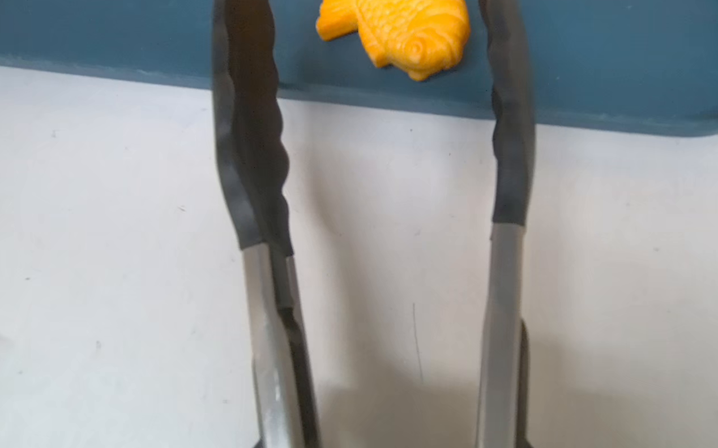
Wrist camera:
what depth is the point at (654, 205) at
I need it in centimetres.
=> Approximately 12.2 centimetres.
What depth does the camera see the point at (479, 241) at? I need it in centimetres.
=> 12.4 centimetres from the camera.
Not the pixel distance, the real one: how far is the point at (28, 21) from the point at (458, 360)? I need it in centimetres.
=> 21.9 centimetres
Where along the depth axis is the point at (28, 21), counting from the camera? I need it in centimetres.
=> Around 17.7 centimetres.
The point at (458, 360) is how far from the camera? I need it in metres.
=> Depth: 0.113 metres.
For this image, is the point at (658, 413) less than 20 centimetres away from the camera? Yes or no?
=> Yes.
